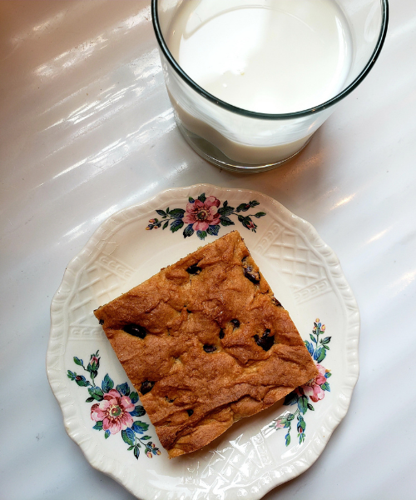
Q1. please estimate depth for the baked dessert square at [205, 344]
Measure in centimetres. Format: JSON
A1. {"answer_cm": 28.8}

